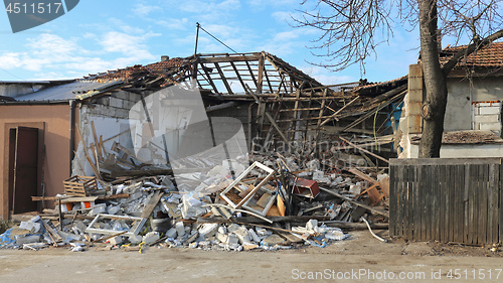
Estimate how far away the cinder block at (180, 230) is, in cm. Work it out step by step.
Opposite edges: (178, 221), (182, 236)
Actual span ≈ 34.6 cm
Span in pixels = √((182 - 178)² + (236 - 221)²) = 16 px
Focal length ≈ 370 px
Distance = focal length · actual span / span in pixels = 370 · 34.6 / 16 = 800.1 cm
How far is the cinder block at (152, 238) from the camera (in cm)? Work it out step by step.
Opposite edges: (142, 241), (159, 233)
Actual span ≈ 41.1 cm
Span in pixels = √((159 - 142)² + (241 - 233)²) = 19 px
Distance = focal length · actual span / span in pixels = 370 · 41.1 / 19 = 800.4 cm
